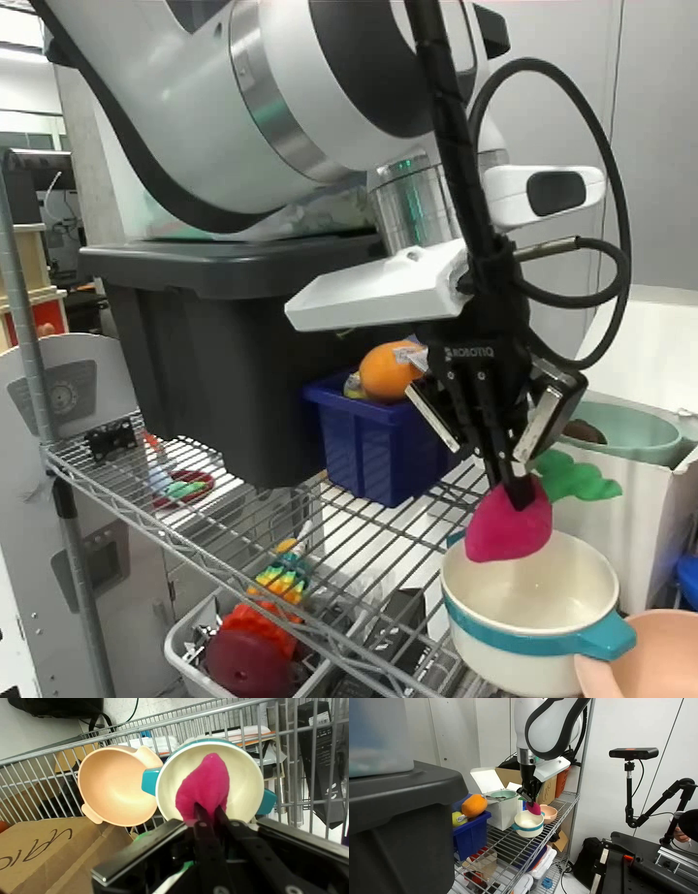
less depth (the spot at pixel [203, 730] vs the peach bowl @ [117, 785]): the peach bowl @ [117, 785]
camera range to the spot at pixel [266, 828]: 12 cm
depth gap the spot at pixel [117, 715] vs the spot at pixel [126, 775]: 73 cm
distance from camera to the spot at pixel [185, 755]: 24 cm
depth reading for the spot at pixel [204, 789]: 16 cm
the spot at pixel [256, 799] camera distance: 24 cm
